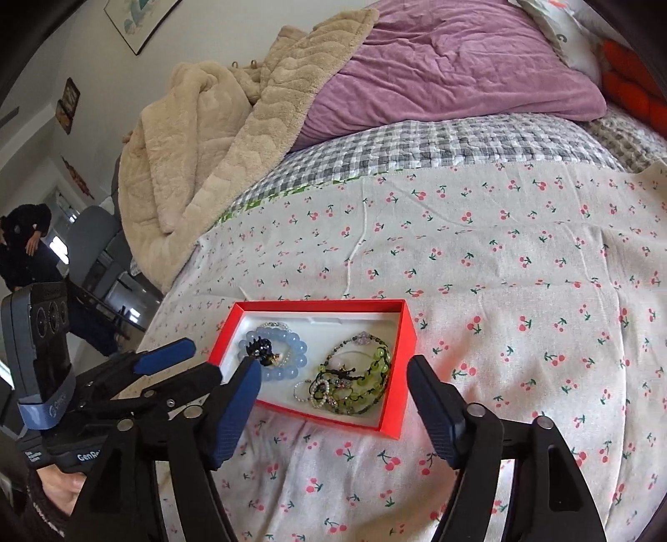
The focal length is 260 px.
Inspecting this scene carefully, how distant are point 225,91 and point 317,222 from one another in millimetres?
716

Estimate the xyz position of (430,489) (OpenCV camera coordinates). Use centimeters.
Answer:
(6.3, 13.1, 12.6)

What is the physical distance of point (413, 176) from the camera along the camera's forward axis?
11.59 inches

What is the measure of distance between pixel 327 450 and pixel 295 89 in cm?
68.2

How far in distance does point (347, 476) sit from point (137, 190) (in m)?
0.96

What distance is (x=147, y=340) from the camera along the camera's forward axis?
45.0 centimetres

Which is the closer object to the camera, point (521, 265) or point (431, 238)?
point (521, 265)

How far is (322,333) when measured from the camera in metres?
0.21

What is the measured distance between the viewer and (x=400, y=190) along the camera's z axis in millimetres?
302

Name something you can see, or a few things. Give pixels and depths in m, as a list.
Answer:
- red box (397, 410): 0.159 m

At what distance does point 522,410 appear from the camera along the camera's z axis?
122 millimetres

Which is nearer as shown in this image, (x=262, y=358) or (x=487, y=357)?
(x=487, y=357)

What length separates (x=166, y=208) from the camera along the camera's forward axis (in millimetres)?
608

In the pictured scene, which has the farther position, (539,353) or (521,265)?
(521,265)

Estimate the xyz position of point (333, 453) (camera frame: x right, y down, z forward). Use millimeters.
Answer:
(-1, 129, 179)

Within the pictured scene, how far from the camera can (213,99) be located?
592 mm

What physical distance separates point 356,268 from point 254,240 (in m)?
0.23

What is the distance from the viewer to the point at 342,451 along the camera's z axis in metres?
0.18
